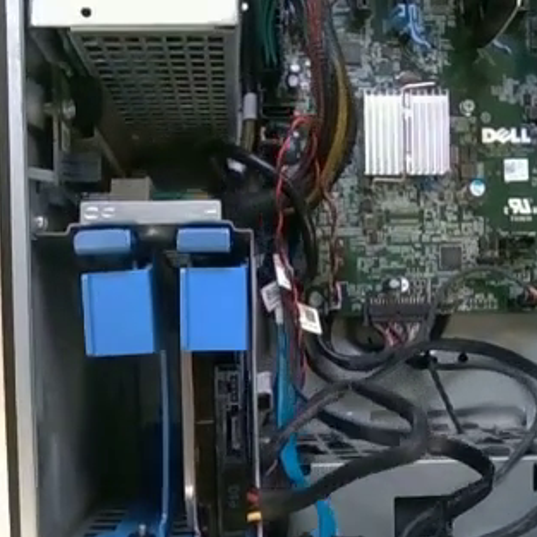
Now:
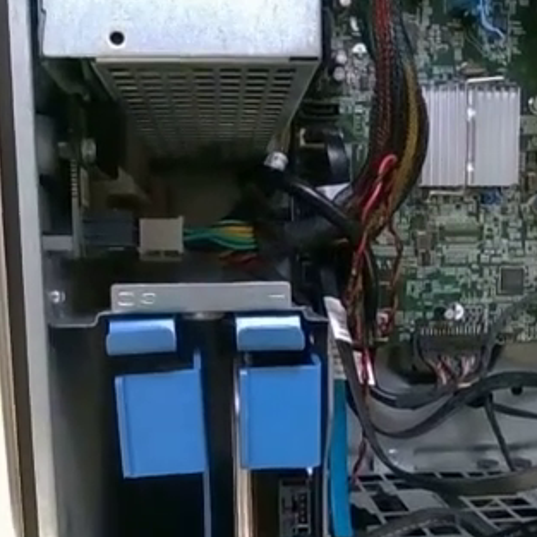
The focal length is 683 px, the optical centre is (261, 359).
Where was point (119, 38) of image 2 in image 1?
[87, 12]
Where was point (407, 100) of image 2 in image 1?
[336, 83]
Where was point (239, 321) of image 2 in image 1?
[180, 230]
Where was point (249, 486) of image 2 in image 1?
[190, 368]
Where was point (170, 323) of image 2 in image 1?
[126, 232]
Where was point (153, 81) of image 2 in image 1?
[117, 51]
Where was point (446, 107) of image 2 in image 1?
[386, 109]
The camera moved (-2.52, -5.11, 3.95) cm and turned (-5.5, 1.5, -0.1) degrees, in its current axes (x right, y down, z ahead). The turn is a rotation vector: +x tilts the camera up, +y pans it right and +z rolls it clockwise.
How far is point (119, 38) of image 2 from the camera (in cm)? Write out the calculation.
Match in image 1: (87, 12)
Lens distortion: small
Without the rotation = (87, 12) rotated by (5.5, -1.5, 0.1) degrees = (58, -78)
Parallax in y = -78 - 38 = -116 px
Pixels from centre = -78 - 359 = -437 px
Depth = (focal length * move down - pixels from centre * move ahead) / parallax = (683 * (-5.11) - (-437) * 3.95) / (-116) = (-3490.13 - (-1726.15)) / (-116) = -1763.98 / (-116) = 15.2 cm
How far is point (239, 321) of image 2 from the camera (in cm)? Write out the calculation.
Match in image 1: (180, 230)
Lens distortion: small
Without the rotation = (180, 230) rotated by (5.5, -1.5, 0.1) degrees = (160, 160)
Parallax in y = 160 - 321 = -161 px
Pixels from centre = 160 - 359 = -199 px
Depth = (focal length * move down - pixels from centre * move ahead) / parallax = (683 * (-5.11) - (-199) * 3.95) / (-161) = (-3490.13 - (-786.05)) / (-161) = -2704.08 / (-161) = 16.8 cm
